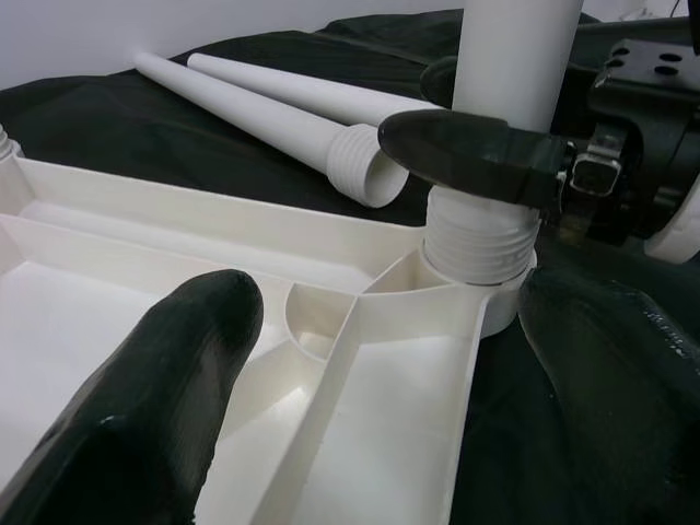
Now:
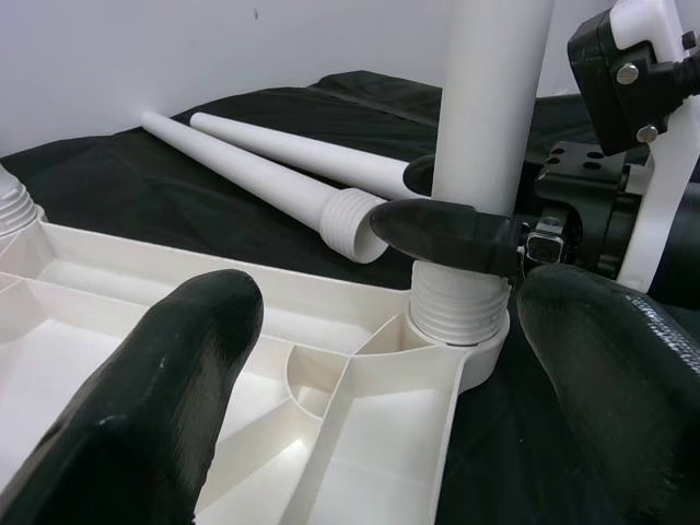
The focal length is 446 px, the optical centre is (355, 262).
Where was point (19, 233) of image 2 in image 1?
out of view
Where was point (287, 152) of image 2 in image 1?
[290, 91]
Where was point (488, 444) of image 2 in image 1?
[514, 399]
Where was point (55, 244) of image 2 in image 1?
[34, 181]
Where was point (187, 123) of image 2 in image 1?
[184, 63]
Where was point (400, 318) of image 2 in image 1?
[413, 255]
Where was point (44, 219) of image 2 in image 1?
[20, 154]
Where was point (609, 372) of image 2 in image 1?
on the gripper
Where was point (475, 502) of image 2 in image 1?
[500, 462]
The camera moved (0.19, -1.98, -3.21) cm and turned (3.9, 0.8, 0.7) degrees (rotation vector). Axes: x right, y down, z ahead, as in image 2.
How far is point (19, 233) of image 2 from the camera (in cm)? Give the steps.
In image 1: out of view, so can't triangulate
Estimated depth ≈ 31.4 cm
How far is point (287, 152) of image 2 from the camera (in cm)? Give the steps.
In image 1: (290, 91)
Lens distortion: small
With the camera's turn undone = (290, 91) rotated by (-3.9, -0.8, -0.7) degrees = (283, 125)
Shift in y = 125 − 152 = -27 px
Pixels from centre = 125 − 262 = -137 px
Depth = (focal length × move down − pixels from centre × move ahead) ÷ shift = (446 × (-1.98) − (-137) × (-3.21)) ÷ (-27) = (-883.08 − 439.77) ÷ (-27) = -1322.85 ÷ (-27) = 49.0 cm
